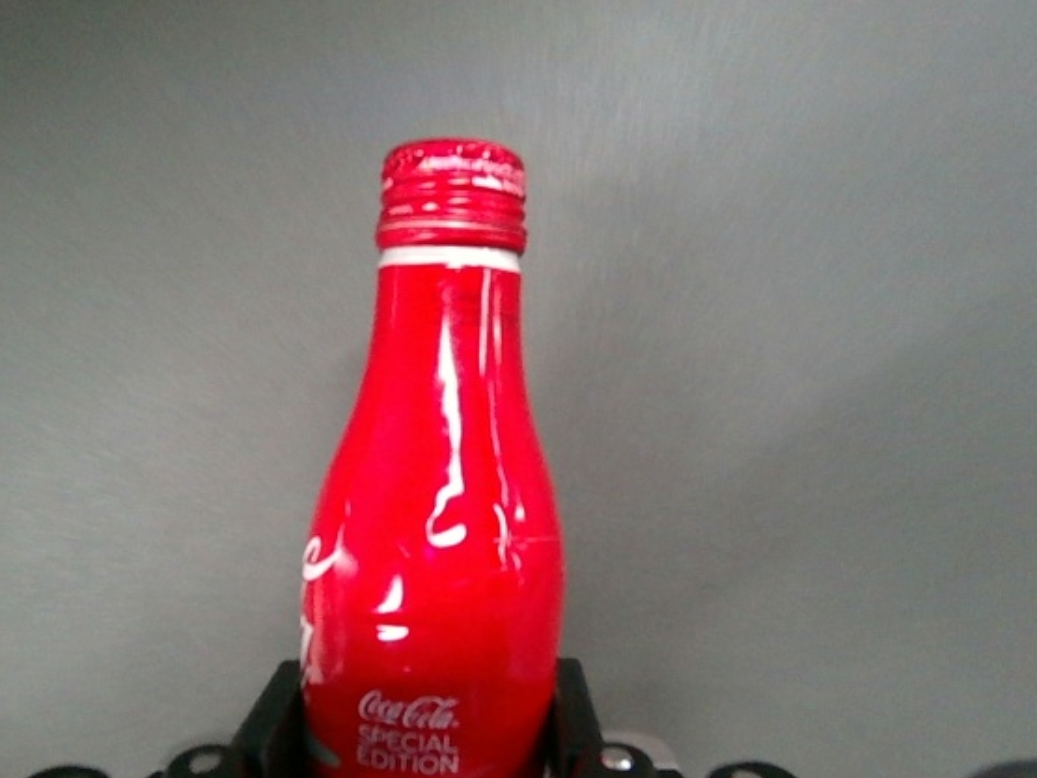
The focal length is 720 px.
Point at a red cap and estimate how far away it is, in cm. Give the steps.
Location: (450, 191)
Edge pixels: (382, 191), (522, 197)
Apparent span = √((522 - 382)² + (197 - 191)²) = 140 px
Actual span ≈ 2.4 cm
Distance = focal length × actual span / apparent span = 720 × 2.4 / 140 = 12.3 cm
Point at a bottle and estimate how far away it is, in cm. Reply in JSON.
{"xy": [433, 568], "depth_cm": 11.6}
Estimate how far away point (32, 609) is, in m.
0.22
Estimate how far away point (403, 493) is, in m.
0.12
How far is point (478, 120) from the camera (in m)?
0.21
